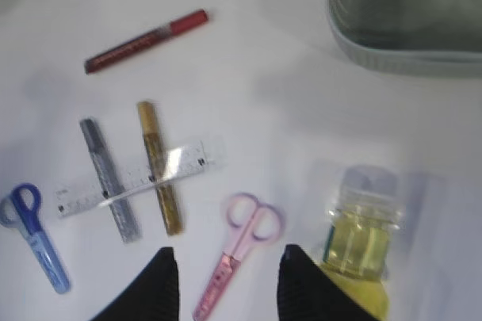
**Question:** To pan the camera from the bottle at (365, 215) toward the scissors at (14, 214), which way should it not turn, right or left?
**Answer:** right

**Question:** To drag the bottle at (365, 215) away from the scissors, should I pull it rightward in the picture?
**Answer:** yes

